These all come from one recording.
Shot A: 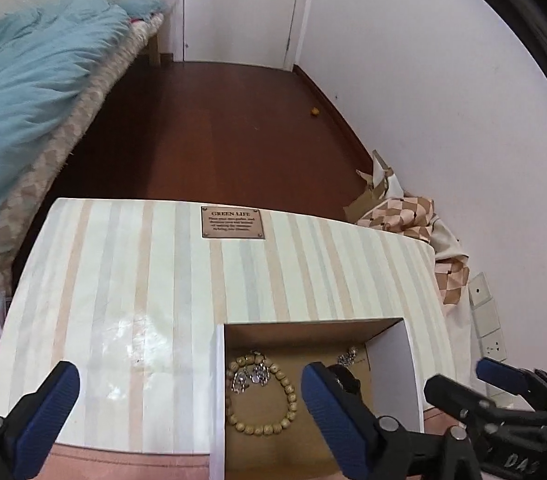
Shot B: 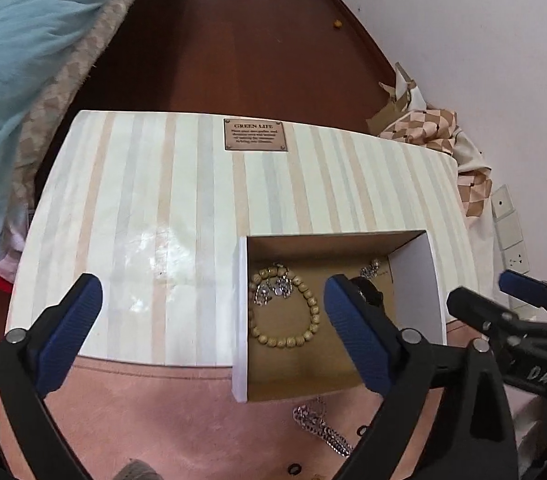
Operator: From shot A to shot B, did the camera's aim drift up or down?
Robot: Down.
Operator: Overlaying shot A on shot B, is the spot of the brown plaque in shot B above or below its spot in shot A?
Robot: Above.
